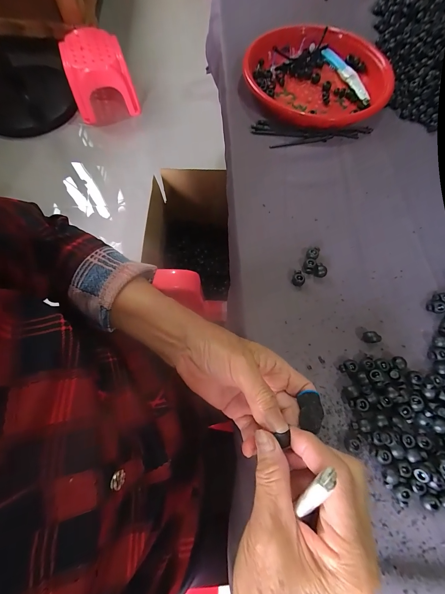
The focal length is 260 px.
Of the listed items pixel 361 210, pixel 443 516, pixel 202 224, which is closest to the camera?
pixel 443 516

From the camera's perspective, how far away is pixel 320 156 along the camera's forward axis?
41.8 cm

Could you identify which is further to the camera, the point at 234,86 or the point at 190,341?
the point at 234,86

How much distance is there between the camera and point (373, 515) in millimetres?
257

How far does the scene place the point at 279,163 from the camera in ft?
1.324

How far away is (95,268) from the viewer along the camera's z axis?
0.271 meters

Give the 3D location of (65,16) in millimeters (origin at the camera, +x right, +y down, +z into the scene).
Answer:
(-654, -1167, 1055)

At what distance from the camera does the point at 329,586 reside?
142 mm

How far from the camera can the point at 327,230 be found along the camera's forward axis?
0.372m

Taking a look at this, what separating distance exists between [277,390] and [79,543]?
16.9cm

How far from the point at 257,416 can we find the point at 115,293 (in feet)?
0.580

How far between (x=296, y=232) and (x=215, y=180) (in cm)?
43.7

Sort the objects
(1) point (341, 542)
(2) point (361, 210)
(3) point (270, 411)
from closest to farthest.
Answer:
1. (1) point (341, 542)
2. (3) point (270, 411)
3. (2) point (361, 210)

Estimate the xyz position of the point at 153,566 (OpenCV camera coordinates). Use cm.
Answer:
(-6.8, 26.4, 26.5)

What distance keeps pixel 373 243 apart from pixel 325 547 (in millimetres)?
345

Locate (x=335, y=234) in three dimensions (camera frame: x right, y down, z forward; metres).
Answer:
(0.162, -0.090, 0.370)

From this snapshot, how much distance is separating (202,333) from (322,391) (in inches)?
6.28

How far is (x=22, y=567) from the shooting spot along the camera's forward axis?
0.148m

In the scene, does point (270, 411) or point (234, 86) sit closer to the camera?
point (270, 411)

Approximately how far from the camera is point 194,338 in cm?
23.1

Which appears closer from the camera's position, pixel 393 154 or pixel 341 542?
pixel 341 542

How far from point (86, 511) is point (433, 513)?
0.309 m

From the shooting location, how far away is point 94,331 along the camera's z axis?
296mm
